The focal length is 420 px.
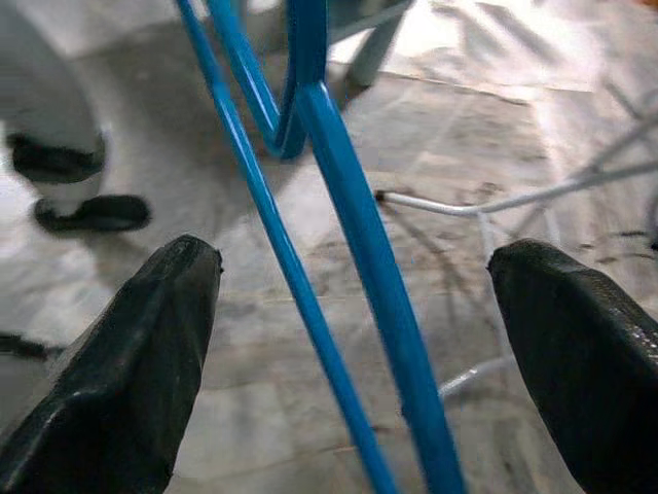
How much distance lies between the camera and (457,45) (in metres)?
1.237

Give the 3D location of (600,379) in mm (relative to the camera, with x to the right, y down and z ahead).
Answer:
(42, 21, 64)

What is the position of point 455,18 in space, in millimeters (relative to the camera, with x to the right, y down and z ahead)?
(390, -684, 1273)

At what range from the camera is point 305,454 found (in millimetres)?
812

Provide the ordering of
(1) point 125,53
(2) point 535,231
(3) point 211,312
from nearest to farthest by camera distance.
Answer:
(3) point 211,312
(1) point 125,53
(2) point 535,231

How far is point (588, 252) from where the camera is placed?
47.66 inches

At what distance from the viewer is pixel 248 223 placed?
34.52 inches

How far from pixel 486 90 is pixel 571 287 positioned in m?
1.321

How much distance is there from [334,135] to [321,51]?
2.0cm

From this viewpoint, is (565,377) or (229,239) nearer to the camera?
(565,377)

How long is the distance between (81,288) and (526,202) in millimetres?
862

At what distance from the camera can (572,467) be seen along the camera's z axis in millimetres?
73

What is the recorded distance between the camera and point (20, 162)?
43.4 cm

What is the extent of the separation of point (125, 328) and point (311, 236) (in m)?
0.850

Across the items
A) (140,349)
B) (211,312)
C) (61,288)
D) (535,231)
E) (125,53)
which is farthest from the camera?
(535,231)

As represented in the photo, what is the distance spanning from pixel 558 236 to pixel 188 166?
3.309ft

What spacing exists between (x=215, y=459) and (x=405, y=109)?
908 mm

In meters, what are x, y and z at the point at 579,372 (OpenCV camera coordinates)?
(0.041, 0.021, 0.069)

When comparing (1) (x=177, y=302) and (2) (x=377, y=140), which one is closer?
(1) (x=177, y=302)

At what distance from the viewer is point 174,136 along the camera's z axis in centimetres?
87.8

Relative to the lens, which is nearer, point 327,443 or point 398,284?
point 398,284

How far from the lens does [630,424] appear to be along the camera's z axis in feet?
0.199

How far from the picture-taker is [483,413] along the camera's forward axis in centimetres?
94.0
